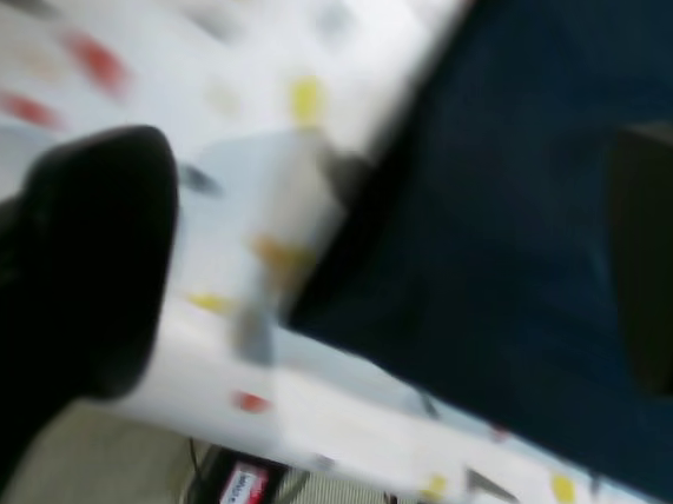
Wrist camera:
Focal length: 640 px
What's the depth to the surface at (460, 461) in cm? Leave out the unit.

20.4

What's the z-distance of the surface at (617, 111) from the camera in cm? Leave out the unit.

19.2

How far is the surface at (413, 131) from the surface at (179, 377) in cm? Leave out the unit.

8.9

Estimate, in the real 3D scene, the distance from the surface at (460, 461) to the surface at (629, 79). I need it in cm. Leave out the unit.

13.2

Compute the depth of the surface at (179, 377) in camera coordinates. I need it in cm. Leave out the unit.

16.9

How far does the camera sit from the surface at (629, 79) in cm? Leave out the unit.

19.0

